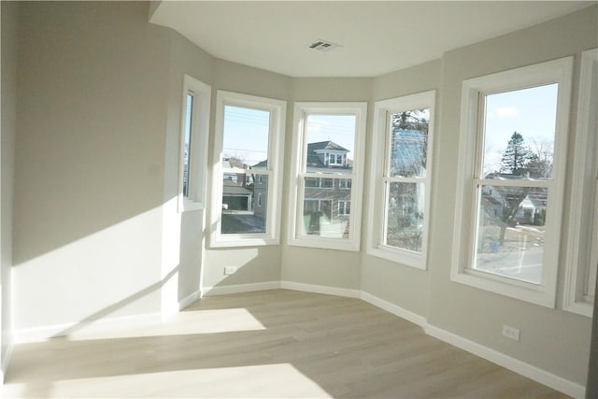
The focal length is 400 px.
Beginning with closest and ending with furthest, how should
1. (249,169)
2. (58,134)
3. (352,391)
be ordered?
1. (352,391)
2. (58,134)
3. (249,169)

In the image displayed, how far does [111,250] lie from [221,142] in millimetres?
1738

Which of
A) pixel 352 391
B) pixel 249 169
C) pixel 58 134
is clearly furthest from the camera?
pixel 249 169

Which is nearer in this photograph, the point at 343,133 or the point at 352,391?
the point at 352,391

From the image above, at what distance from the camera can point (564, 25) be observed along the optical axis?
2.87 metres

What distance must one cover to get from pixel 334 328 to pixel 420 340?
77 centimetres

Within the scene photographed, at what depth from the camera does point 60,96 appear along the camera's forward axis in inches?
126

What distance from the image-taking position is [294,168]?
5.02 meters

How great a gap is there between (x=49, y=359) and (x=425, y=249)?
3340mm

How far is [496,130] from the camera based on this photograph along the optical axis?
3.46 m

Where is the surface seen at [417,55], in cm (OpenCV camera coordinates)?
(116, -141, 394)

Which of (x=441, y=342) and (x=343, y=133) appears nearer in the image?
(x=441, y=342)

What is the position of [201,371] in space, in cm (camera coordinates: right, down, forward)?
(-69, 121, 281)

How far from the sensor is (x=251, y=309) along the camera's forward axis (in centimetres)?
420

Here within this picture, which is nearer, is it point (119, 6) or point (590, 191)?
point (590, 191)

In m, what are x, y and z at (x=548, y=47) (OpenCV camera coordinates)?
(1.84, -1.13, 2.97)

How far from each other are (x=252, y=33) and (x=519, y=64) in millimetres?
2232

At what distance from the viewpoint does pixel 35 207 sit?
3.12 metres

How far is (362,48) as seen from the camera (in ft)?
12.4

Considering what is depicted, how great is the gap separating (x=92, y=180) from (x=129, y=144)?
0.43 m

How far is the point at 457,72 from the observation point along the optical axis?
3662 mm

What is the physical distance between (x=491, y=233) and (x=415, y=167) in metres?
1.18

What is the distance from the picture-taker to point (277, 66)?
4617 mm
